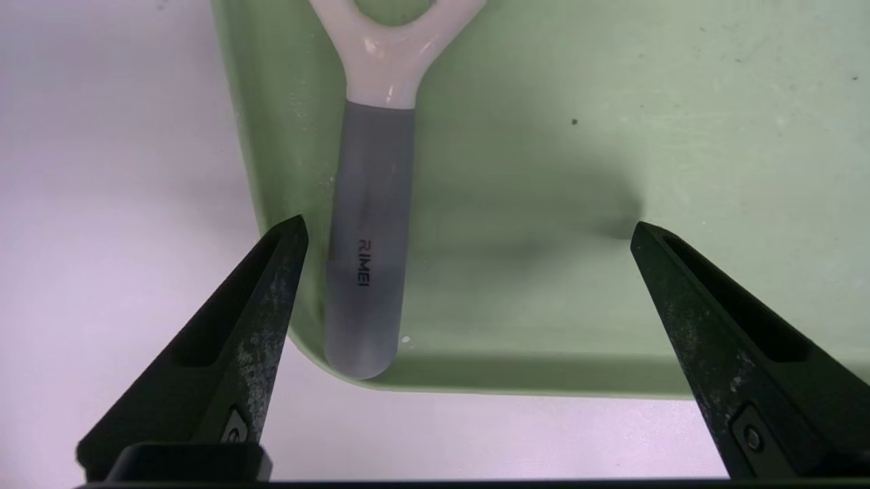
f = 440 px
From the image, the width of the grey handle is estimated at twenty-one millimetres.
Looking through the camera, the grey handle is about one hundred eight millimetres away.
